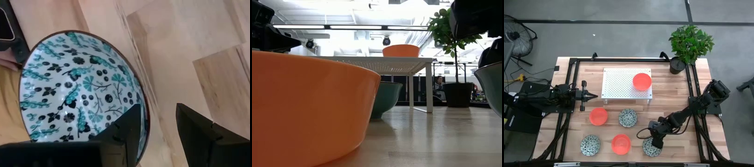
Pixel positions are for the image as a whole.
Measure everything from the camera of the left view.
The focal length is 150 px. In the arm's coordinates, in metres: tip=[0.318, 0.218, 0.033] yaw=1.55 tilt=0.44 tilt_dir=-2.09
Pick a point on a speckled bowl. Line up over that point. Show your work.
Speckled bowl: pixel (80, 88)
Going straight down, the gripper lands at: (172, 97)
Error right in the image ≈ -0.088 m
Error up in the image ≈ 0.006 m
Image right, in the arm's axes = (cos(yaw), sin(yaw)) = (cos(1.55), sin(1.55)) = (0.021, 1.000)
Image up, in the arm's axes = (-sin(yaw), cos(yaw)) = (-1.000, 0.021)
Move = error right × image right + error up × image up = -0.088 × (0.021, 1.000) + 0.006 × (-1.000, 0.021) = (-0.008, -0.088) m
Goal = tip + move = (0.318, 0.218) + (-0.008, -0.088) = (0.310, 0.130) m
Length of the move = √((-0.008)² + (-0.088)²) = 0.088 m
Lined up already (within 0.02 m)? 0.088 ≥ 0.02, so no
